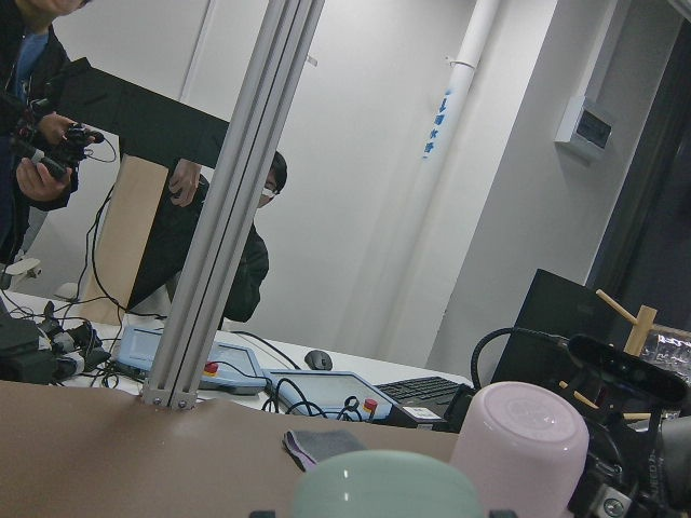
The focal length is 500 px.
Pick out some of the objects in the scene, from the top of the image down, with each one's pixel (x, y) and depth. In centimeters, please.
1. aluminum profile post: [287, 29], 62.6 cm
2. white electrical box: [585, 128], 258.8 cm
3. wooden board: [127, 222], 114.6 cm
4. black computer mouse: [316, 359], 138.1 cm
5. black keyboard: [431, 389], 148.8 cm
6. pink cup: [523, 447], 24.2 cm
7. gray cloth: [307, 448], 66.3 cm
8. green cup: [366, 484], 12.8 cm

